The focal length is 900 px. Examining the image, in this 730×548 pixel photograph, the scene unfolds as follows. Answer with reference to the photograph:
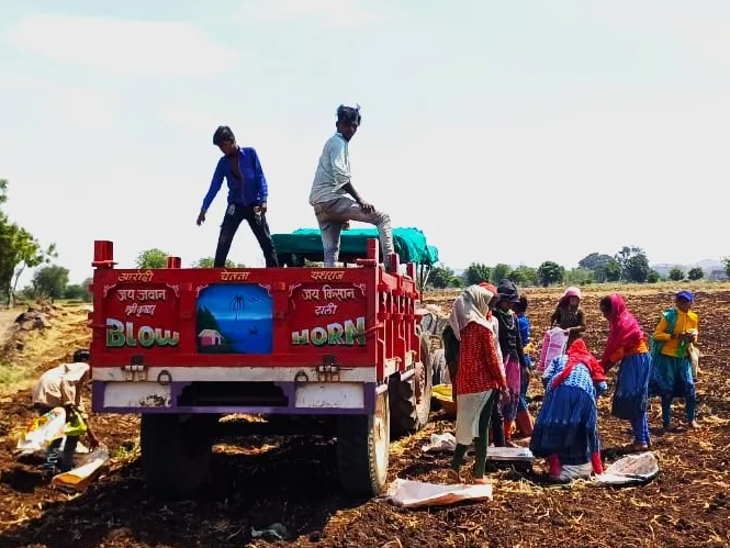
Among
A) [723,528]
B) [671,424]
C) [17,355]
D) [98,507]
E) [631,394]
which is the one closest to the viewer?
[723,528]

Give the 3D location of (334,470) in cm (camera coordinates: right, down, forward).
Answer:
(-28, 182, 832)

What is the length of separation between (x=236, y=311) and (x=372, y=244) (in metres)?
1.12

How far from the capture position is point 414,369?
881cm

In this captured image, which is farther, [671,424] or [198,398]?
[671,424]

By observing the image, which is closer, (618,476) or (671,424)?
(618,476)

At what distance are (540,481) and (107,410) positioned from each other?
11.8 ft

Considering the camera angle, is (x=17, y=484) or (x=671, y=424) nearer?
(x=17, y=484)

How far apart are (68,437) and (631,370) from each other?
5.41 metres

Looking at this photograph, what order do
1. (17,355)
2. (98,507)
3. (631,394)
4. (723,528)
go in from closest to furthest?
1. (723,528)
2. (98,507)
3. (631,394)
4. (17,355)

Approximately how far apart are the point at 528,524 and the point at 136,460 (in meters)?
4.39

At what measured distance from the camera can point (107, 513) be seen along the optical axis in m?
6.96

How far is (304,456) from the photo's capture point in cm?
900

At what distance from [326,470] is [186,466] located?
59.6 inches

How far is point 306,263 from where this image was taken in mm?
9683

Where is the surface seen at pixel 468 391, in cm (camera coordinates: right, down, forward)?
(83, 95, 723)

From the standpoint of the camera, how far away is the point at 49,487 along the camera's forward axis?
8.15 metres

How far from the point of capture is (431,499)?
681cm

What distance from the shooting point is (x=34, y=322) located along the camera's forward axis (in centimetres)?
2482

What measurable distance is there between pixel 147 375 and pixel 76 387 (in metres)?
2.30

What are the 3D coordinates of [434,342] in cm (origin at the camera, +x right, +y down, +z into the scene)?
(98, 96, 1271)

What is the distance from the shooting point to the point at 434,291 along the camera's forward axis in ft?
207

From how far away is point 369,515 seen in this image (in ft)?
21.5
